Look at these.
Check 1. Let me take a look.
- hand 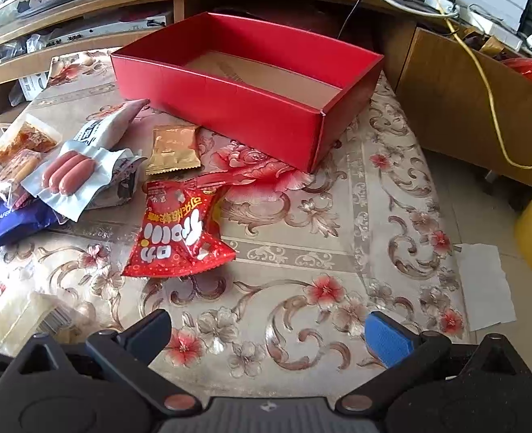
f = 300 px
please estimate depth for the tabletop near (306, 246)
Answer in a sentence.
The photo places the tabletop near (306, 246) at a depth of 22.9 cm.
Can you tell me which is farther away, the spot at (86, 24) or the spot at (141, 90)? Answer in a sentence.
Seen from the camera, of the spot at (86, 24) and the spot at (141, 90) the further one is the spot at (86, 24).
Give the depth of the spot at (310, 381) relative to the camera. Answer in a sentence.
The distance from the camera to the spot at (310, 381) comes out to 16.9 cm.
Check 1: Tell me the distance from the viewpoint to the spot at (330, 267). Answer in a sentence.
The camera is separated from the spot at (330, 267) by 21.9 cm.
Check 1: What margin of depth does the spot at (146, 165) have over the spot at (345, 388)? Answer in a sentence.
From the viewpoint, the spot at (146, 165) is farther than the spot at (345, 388) by approximately 10.8 cm.
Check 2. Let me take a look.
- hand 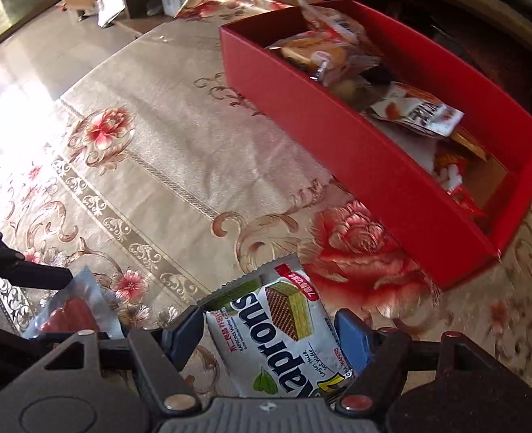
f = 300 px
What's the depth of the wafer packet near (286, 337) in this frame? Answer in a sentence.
The range from the camera to the wafer packet near (286, 337) is 12.6 cm.
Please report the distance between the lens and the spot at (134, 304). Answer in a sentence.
From where the picture was taken, the spot at (134, 304) is about 18.8 cm away.
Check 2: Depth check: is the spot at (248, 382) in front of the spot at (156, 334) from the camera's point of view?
no
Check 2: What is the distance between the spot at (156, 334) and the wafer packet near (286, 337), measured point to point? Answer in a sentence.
The real-world distance between the spot at (156, 334) and the wafer packet near (286, 337) is approximately 5.9 cm.
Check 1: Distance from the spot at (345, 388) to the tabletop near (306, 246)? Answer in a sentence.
The spot at (345, 388) lies at a distance from the tabletop near (306, 246) of about 10.9 cm.
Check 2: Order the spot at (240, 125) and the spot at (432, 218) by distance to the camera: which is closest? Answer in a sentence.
Looking at the spot at (240, 125) and the spot at (432, 218), what sits nearer the lens is the spot at (432, 218).
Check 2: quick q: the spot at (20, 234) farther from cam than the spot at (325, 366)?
yes
